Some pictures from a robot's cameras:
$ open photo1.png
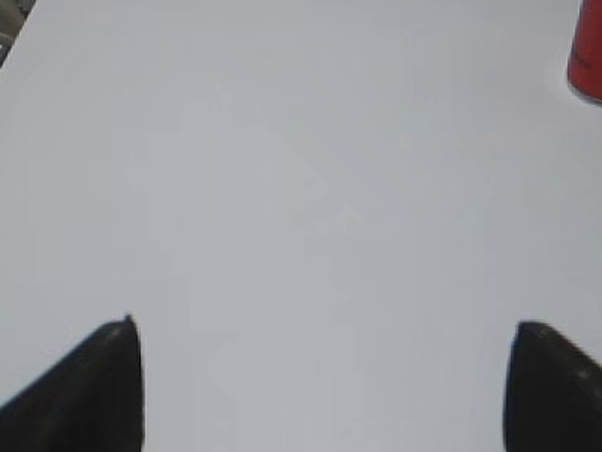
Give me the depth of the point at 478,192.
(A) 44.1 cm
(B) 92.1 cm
A
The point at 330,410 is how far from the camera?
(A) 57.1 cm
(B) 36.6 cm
B
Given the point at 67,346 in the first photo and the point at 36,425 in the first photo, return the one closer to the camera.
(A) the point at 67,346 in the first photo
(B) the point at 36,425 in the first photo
B
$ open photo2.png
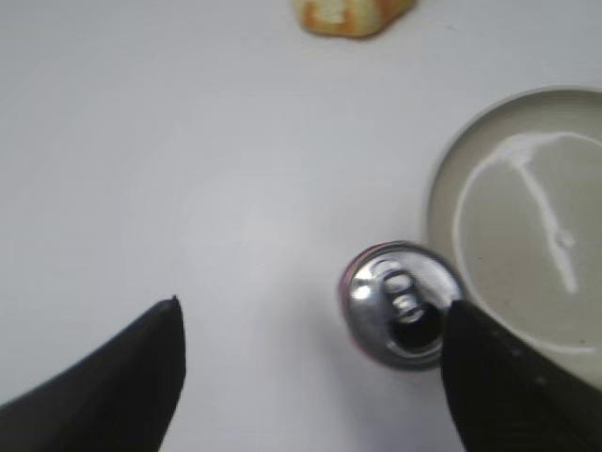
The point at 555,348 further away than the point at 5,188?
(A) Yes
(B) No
B
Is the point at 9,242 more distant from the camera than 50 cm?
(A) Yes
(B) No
B
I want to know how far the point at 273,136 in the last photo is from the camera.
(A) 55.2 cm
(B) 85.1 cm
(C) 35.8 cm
C
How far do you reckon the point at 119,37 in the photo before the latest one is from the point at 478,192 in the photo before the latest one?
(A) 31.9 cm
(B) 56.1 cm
A
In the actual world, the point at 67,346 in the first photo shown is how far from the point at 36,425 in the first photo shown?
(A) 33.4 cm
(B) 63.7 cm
A
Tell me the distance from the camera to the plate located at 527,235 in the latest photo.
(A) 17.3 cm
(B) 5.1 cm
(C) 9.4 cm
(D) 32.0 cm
D
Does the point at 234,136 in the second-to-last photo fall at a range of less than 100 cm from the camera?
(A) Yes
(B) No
A
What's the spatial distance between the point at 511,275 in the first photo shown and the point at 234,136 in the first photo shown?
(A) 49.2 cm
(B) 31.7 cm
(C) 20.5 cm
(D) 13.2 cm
C
